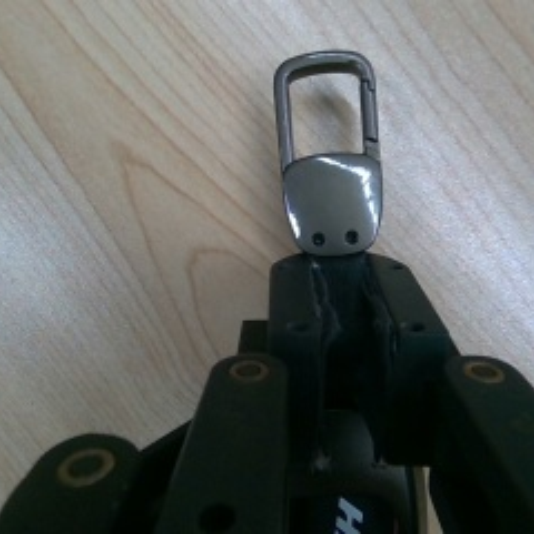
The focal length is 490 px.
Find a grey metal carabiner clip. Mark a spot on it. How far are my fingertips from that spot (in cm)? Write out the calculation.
Where the fingertips would meet: pixel (333, 294), depth ≈ 11.2 cm
Grey metal carabiner clip: pixel (330, 181), depth ≈ 8.1 cm
Ahead = object depth - fingertip depth = 8.1 - 11.2 = -3.1 cm
Right of the fingertips ≈ -0.3 cm
Down from the fingertips ≈ -2.1 cm
Distance = √(ahead² + right² + down²) = √((-3.1)² + (-0.3)² + (-2.1)²) = 3.8 cm
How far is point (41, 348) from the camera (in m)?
0.118
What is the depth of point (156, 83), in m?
0.116
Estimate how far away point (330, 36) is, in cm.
11.6
